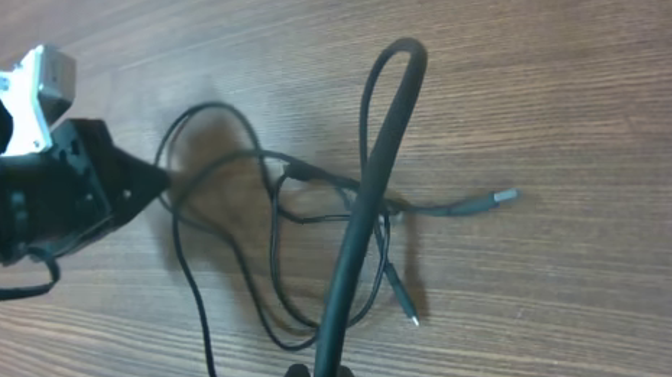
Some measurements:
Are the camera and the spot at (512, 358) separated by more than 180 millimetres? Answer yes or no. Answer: yes
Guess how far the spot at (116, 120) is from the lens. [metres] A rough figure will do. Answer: 0.42 metres
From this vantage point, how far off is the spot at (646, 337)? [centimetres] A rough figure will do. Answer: 24 centimetres
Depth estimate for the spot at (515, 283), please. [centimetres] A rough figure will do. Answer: 26 centimetres
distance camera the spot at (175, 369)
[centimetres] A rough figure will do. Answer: 36 centimetres
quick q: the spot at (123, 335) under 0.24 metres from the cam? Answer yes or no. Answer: no
